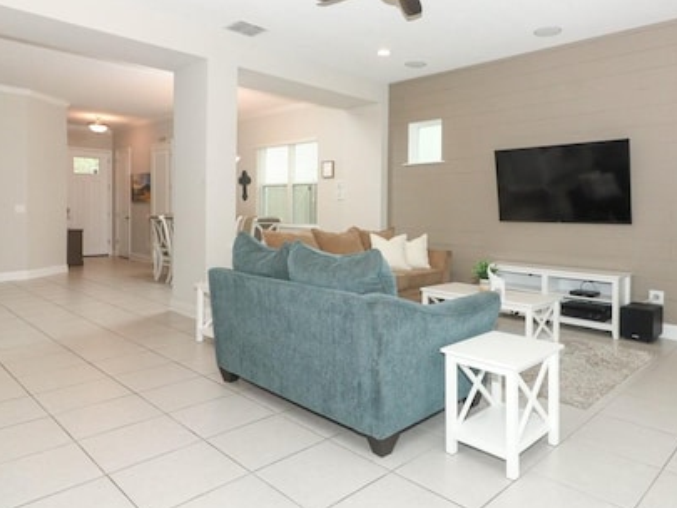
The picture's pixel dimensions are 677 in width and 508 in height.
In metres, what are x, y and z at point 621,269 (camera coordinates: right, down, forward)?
(2.87, 0.16, 4.57)

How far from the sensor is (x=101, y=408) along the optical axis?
3.10 m

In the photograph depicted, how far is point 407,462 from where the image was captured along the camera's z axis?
2357mm

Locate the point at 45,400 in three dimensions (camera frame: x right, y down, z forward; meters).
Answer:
(-1.78, 0.88, 3.24)

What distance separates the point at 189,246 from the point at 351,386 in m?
3.51

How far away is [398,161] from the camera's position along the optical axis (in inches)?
266

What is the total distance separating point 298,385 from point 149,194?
28.4 feet

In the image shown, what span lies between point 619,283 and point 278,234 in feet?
11.6

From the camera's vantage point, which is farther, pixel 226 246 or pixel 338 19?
pixel 226 246

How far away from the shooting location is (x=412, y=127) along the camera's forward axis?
659 centimetres

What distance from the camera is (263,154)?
351 inches

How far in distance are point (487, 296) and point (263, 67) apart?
3985 millimetres

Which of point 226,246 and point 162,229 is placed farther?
point 162,229

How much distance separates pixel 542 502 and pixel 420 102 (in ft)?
17.7

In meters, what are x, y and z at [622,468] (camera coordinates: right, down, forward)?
(1.34, 1.01, 2.19)

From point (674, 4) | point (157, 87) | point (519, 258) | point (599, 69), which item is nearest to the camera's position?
point (674, 4)

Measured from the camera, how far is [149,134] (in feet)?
33.8

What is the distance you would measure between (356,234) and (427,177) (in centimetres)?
138

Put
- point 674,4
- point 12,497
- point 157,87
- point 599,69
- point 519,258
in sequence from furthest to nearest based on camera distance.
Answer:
1. point 157,87
2. point 519,258
3. point 599,69
4. point 674,4
5. point 12,497

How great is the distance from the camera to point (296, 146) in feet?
27.1

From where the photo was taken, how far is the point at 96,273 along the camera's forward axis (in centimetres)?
886

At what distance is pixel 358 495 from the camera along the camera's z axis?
2105mm

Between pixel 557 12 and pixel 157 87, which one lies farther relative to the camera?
pixel 157 87
